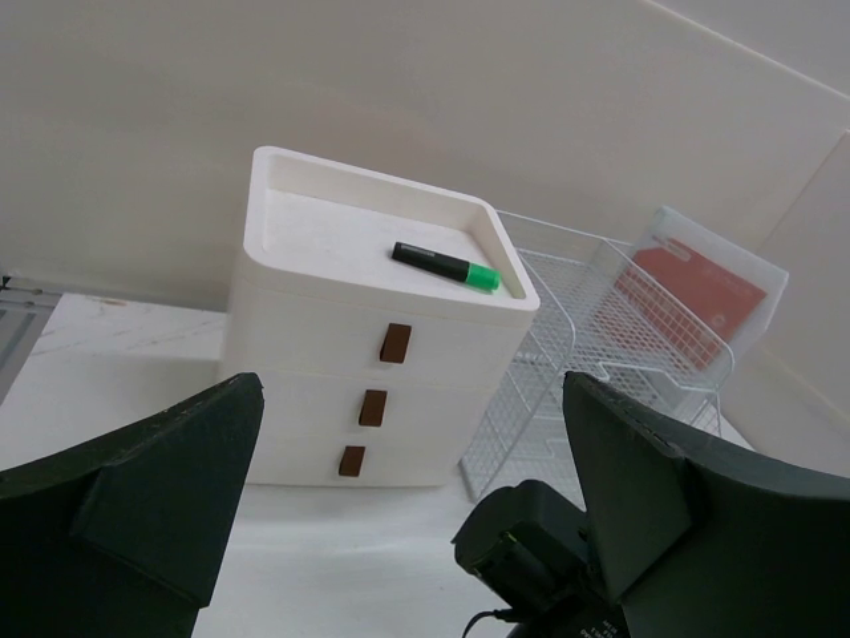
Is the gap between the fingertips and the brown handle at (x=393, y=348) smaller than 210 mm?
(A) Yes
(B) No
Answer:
B
